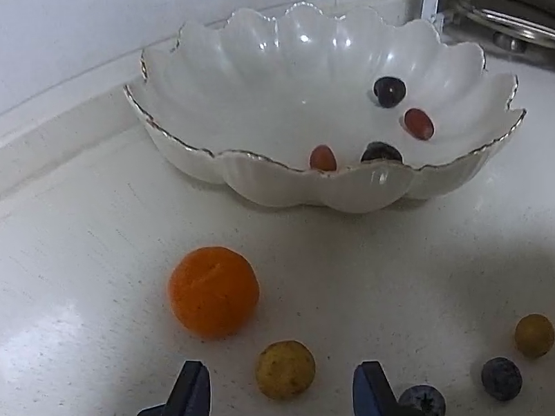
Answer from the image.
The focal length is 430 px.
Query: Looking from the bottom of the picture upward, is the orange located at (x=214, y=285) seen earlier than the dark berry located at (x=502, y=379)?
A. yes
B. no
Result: B
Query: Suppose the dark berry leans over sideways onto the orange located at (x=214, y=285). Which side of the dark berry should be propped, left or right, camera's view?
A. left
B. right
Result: A
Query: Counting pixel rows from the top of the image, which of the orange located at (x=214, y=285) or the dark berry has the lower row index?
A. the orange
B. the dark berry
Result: A
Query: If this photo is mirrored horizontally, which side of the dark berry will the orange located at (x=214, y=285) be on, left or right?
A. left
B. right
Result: B
